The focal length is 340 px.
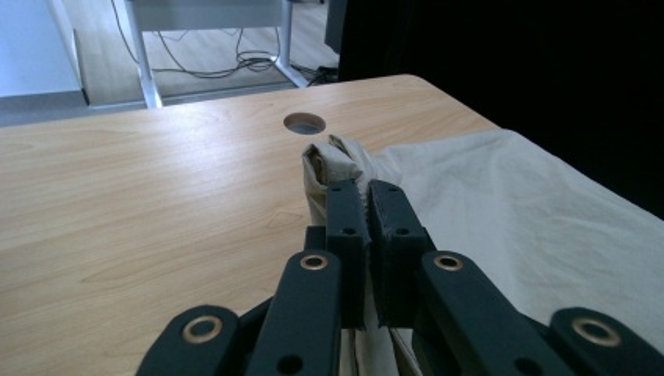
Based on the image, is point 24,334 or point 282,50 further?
point 282,50

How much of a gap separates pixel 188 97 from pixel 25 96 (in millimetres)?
626

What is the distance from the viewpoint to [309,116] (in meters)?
0.414

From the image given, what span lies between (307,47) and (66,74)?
150.7 cm

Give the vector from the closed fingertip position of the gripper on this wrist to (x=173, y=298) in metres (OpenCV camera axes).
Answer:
(-0.111, 0.063, 0.102)

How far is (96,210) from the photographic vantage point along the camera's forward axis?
26.1 centimetres

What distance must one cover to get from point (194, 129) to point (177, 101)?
4.762ft

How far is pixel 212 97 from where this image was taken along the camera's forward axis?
5.555 ft

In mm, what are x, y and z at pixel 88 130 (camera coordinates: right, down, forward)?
(-243, -57, 336)

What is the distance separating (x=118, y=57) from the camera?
1918mm

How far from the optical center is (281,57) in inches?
78.95

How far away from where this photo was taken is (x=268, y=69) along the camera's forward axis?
2035 mm

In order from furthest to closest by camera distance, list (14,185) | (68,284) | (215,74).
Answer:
(215,74), (14,185), (68,284)

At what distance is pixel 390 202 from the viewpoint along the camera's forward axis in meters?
0.095

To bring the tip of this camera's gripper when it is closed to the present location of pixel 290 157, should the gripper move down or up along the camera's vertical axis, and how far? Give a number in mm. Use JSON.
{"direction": "up", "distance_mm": 39}

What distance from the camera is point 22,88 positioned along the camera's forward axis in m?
1.353

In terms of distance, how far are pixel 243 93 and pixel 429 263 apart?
1842mm

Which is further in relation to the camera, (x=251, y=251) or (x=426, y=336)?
(x=251, y=251)

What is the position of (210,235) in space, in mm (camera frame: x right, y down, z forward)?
(-92, 36, 257)

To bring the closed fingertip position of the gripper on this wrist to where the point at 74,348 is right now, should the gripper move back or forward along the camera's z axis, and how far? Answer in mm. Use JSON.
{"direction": "forward", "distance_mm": 73}

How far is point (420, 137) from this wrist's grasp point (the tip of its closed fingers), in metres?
0.321

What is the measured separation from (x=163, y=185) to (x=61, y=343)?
0.137 metres

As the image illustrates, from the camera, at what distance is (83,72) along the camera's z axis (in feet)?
5.654

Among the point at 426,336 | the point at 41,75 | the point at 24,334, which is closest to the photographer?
the point at 426,336

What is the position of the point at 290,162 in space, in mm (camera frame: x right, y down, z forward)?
(-41, -26, 340)

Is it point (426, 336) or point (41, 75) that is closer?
point (426, 336)

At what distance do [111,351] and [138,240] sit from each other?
81mm
